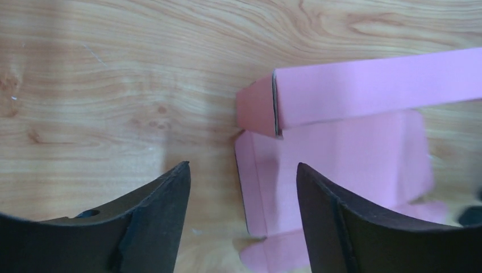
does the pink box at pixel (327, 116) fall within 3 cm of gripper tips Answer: No.
